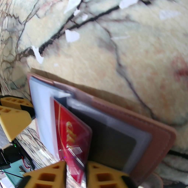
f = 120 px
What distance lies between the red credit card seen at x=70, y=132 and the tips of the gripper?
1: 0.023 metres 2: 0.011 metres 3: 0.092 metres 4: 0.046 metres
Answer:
1
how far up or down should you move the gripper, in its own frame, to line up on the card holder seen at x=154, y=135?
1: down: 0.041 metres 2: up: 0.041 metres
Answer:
2
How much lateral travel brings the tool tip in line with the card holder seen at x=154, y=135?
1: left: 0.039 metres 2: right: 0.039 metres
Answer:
2
